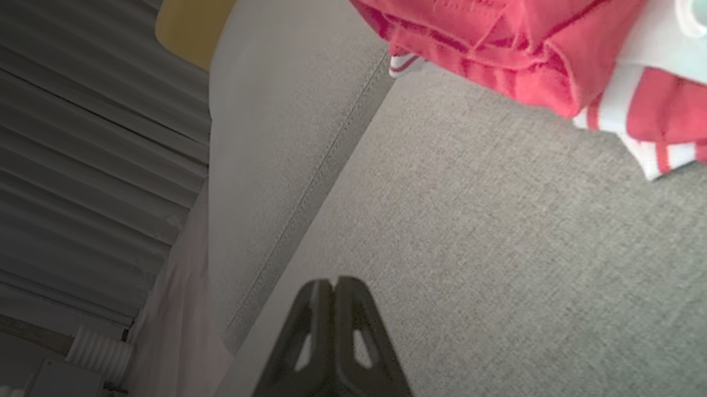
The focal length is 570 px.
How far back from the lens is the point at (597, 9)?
Its depth is about 0.15 meters.
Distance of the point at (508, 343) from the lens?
It's about 0.18 meters away.
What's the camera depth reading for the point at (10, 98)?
That's 3.38 meters.
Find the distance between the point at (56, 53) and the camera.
About 3.36 meters.
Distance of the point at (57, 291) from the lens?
Roughly 3.82 meters.
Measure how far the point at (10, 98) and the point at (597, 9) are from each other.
My estimate is 3.91 meters.
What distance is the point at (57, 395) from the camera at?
That's 2.67 meters.
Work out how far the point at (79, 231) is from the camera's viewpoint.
It's about 3.72 meters away.
